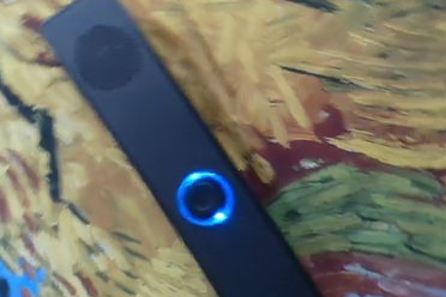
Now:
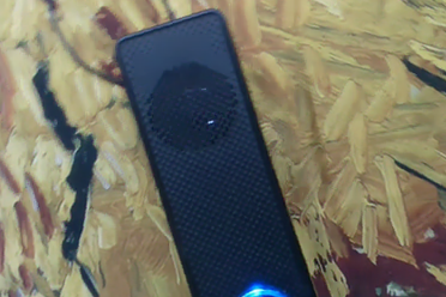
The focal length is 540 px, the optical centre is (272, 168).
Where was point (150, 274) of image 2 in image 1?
[122, 197]
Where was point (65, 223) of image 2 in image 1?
[47, 176]
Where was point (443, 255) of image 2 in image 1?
[337, 128]
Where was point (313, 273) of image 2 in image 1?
[244, 167]
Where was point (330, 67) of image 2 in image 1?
[208, 8]
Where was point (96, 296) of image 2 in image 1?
[86, 222]
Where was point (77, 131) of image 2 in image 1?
[34, 108]
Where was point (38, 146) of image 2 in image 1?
[10, 126]
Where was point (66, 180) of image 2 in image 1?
[38, 145]
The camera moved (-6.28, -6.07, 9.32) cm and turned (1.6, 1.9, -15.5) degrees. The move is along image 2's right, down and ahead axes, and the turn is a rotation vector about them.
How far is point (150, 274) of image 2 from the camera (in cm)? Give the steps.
Same point in image 1: (122, 197)
Lens distortion: small
With the camera's turn undone = (122, 197) rotated by (-1.6, -1.9, 15.5) degrees = (98, 168)
Disparity in y = 168 - 274 = -106 px
Pixels from centre = 168 - 168 = 0 px
Depth = (focal length * move down - pixels from centre * move ahead) / disparity = (540 * (-6.07) - 0 * 9.32) / (-106) = (-3277.8 - 0) / (-106) = -3277.8 / (-106) = 30.9 cm
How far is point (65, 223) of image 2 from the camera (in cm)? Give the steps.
Same point in image 1: (47, 176)
Lens distortion: small
With the camera's turn undone = (47, 176) rotated by (-1.6, -1.9, 15.5) degrees = (30, 127)
Disparity in y = 127 - 223 = -96 px
Pixels from centre = 127 - 168 = -41 px
Depth = (focal length * move down - pixels from centre * move ahead) / disparity = (540 * (-6.07) - (-41) * 9.32) / (-96) = (-3277.8 - (-382.12)) / (-96) = -2895.68 / (-96) = 30.2 cm
